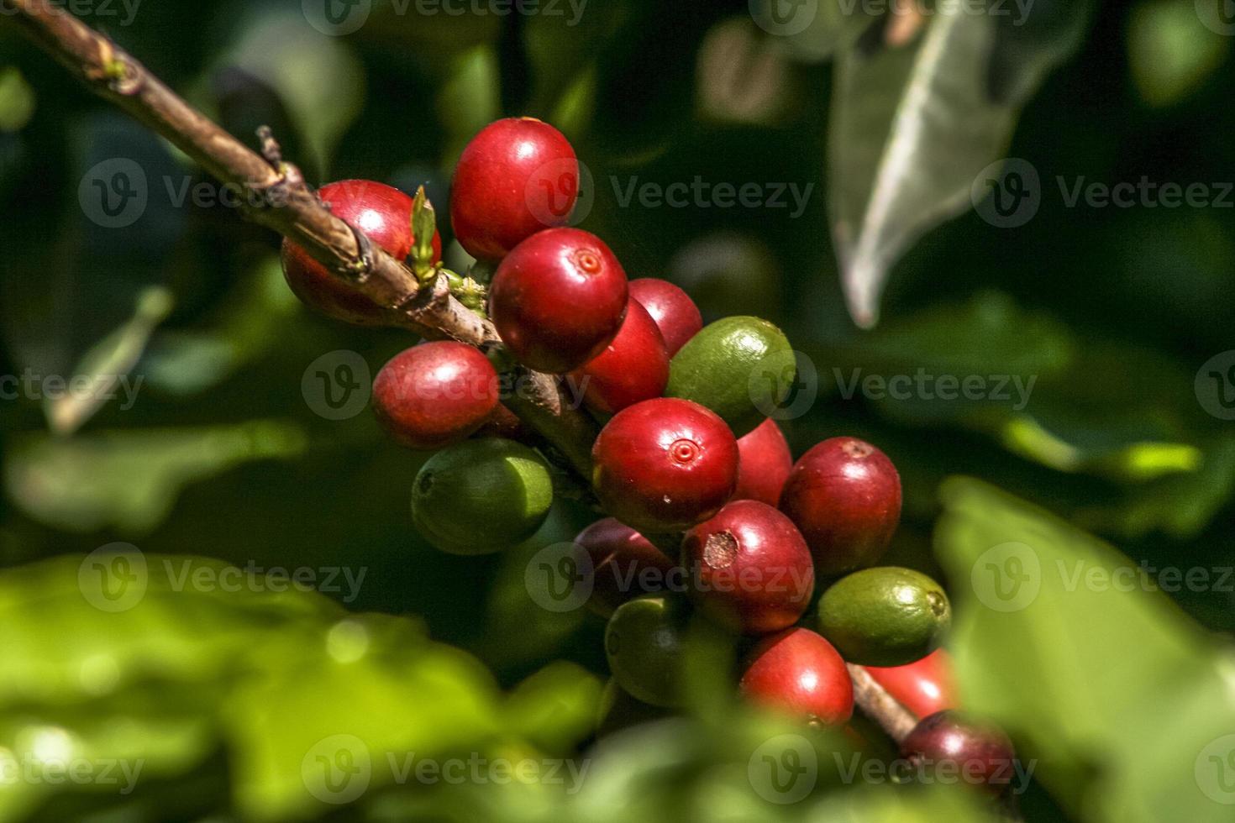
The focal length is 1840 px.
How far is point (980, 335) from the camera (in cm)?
25.4
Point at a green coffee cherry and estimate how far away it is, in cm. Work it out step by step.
Location: (480, 496)
Endpoints: (412, 513), (549, 479)
Apparent span = √((549 − 412)² + (513 − 479)²) = 141 px
Real span ≈ 1.4 cm
Distance = focal length × real span / apparent span = 1840 × 1.4 / 141 = 18.3 cm
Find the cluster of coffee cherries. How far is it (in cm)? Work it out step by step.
Location: (643, 453)
Endpoints: (342, 181), (985, 749)
Apparent span = √((985 − 342)² + (749 − 181)²) = 858 px
Real span ≈ 8.6 cm
Distance = focal length × real span / apparent span = 1840 × 8.6 / 858 = 18.4 cm
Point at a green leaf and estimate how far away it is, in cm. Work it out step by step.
Location: (920, 136)
Endpoints: (841, 279), (1080, 2)
Apparent span = √((1080 − 841)² + (279 − 2)²) = 366 px
Real span ≈ 4.2 cm
Distance = focal length × real span / apparent span = 1840 × 4.2 / 366 = 21.1 cm
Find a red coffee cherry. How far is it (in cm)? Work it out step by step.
Location: (375, 225)
Endpoints: (315, 309), (393, 188)
Apparent span = √((393 − 315)² + (309 − 188)²) = 144 px
Real span ≈ 1.4 cm
Distance = focal length × real span / apparent span = 1840 × 1.4 / 144 = 17.9 cm
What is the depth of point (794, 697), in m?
0.182
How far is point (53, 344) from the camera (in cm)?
23.5
